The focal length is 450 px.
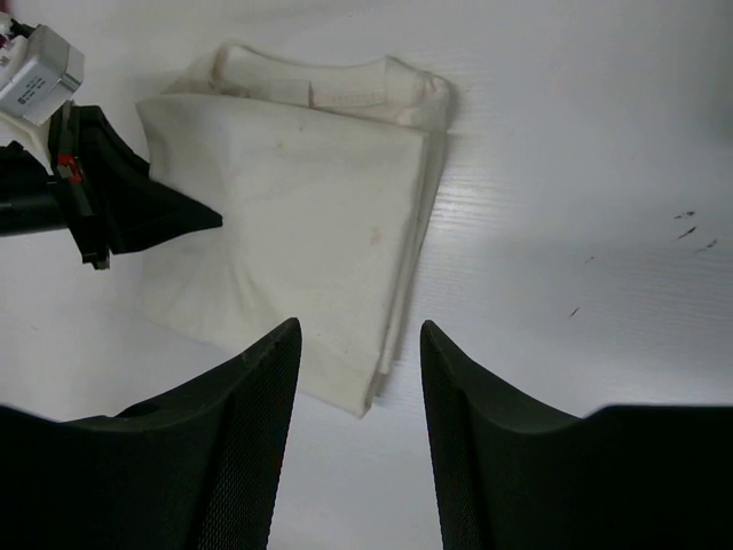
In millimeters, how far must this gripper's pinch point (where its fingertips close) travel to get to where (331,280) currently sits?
201

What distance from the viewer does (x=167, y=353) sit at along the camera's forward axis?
0.443 meters

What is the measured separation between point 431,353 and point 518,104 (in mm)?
229

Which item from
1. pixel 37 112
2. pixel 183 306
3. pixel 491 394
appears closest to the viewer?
pixel 491 394

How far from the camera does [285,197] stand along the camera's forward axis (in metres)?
0.349

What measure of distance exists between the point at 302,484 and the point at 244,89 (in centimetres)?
34.7

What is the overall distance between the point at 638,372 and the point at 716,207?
0.112 m

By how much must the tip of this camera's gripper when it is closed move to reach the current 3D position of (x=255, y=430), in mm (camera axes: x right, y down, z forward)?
(-20, 15, -54)

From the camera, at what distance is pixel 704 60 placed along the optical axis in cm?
25.2

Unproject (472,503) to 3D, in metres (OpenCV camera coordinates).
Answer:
(0.015, 0.035, 0.068)

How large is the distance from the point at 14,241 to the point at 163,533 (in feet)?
1.918

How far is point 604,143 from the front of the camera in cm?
27.7

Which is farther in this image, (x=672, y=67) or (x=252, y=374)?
(x=672, y=67)

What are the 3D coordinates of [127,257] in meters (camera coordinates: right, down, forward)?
(-0.246, -0.014, 0.440)

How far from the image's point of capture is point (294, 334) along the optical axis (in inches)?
5.50

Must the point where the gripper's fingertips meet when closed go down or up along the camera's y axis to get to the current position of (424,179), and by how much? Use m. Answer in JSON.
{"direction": "up", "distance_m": 0.084}

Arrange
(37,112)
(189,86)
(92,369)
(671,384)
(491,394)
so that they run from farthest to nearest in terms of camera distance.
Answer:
(92,369) > (189,86) > (671,384) > (37,112) > (491,394)

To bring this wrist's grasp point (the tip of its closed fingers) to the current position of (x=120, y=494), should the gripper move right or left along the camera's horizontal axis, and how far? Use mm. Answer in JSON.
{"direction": "left", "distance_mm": 24}

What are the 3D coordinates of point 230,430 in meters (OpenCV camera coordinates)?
(-0.026, 0.028, 0.080)

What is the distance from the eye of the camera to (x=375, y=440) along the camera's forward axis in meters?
0.374

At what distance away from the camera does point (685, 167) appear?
0.264 metres

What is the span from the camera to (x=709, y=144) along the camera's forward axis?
0.258 metres

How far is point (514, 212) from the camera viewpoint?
11.94 inches

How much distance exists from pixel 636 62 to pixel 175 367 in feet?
1.482

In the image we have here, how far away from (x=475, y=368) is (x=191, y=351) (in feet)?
1.275

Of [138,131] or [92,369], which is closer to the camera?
[138,131]

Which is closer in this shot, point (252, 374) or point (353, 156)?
point (252, 374)
